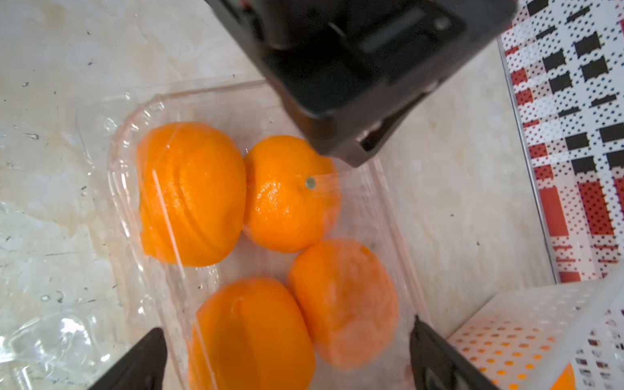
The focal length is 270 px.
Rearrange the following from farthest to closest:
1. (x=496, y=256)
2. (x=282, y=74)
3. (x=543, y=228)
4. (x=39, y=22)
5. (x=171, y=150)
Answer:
(x=543, y=228) → (x=496, y=256) → (x=39, y=22) → (x=171, y=150) → (x=282, y=74)

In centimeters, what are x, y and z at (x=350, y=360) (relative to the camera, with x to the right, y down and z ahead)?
(2.1, 9.0, 16.3)

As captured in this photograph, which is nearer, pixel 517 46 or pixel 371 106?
pixel 371 106

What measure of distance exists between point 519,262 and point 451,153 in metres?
0.154

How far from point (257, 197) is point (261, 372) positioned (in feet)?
0.287

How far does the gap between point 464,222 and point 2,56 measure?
41.0 cm

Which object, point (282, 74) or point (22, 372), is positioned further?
point (22, 372)

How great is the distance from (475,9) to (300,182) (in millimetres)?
108

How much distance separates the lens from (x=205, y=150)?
5.26 inches

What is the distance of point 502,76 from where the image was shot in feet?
1.300

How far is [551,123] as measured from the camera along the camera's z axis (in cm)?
42.1

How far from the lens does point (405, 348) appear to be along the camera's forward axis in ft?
0.844

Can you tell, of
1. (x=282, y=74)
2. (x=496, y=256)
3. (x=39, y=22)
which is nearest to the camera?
(x=282, y=74)

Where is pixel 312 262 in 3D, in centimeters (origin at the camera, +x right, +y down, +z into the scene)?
(-0.1, 3.9, 17.2)

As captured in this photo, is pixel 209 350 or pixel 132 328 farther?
pixel 132 328

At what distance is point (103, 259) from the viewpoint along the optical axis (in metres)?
0.158

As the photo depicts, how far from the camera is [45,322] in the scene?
141mm

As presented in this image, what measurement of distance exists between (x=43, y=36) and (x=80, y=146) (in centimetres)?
7.1

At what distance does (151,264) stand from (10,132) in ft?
0.363

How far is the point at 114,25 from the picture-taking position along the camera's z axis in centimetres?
17.8

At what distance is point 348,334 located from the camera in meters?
0.160

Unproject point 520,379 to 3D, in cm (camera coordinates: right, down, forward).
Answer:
(12.5, 10.4, 18.1)

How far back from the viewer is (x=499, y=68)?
0.395 m
